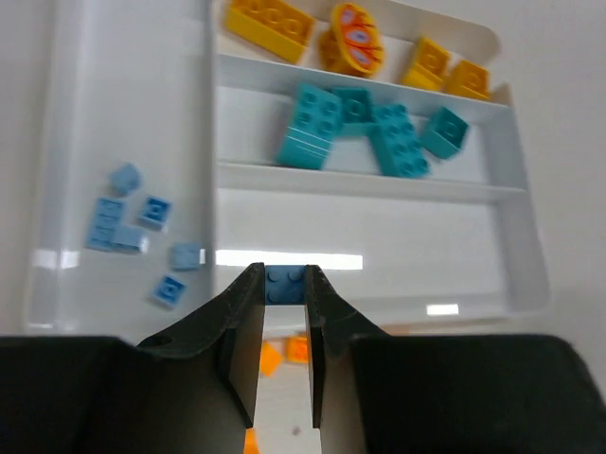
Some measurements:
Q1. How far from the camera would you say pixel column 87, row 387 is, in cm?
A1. It's about 3.1 centimetres away.

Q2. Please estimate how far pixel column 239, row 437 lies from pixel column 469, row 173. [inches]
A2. It's about 12.5 inches.

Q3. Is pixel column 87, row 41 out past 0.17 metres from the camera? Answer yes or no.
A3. Yes

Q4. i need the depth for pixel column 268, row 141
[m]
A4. Pixel column 268, row 141 sits about 0.277 metres away.

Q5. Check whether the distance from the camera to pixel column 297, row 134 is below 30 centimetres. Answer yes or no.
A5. Yes

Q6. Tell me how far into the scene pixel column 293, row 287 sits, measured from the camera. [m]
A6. Somewhere near 0.136 metres.

